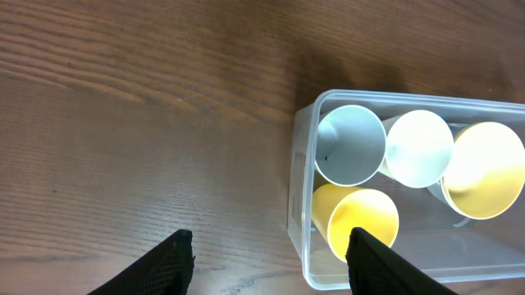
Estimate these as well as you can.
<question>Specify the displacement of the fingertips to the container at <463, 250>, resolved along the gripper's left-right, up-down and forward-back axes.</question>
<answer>right: 10.9 inches, down: 8.6 inches, forward: 7.8 inches</answer>
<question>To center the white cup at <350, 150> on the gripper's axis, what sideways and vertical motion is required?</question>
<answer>right: 3.9 inches, down: 2.7 inches</answer>
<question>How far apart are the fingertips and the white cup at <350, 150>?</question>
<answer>9.4 inches</answer>
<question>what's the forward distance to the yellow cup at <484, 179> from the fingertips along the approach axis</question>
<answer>8.9 inches</answer>
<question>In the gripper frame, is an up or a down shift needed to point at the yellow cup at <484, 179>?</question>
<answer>down</answer>
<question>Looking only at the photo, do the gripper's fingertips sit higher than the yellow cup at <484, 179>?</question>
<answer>no</answer>
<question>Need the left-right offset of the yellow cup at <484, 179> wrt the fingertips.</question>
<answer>right: 11.5 inches</answer>
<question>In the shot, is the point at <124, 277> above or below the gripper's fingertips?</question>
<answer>below</answer>
